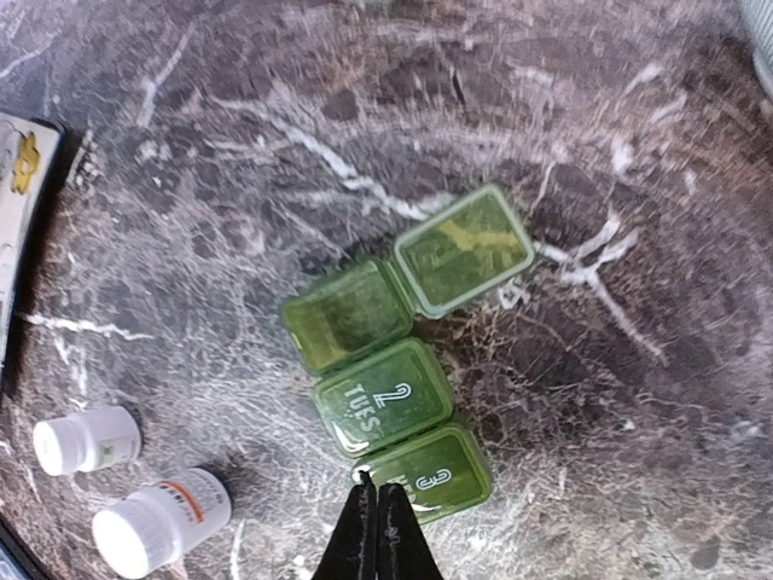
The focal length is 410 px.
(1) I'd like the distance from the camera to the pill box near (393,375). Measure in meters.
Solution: Estimated at 0.124 m.
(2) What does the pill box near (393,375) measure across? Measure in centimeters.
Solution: It measures about 2.7 cm.
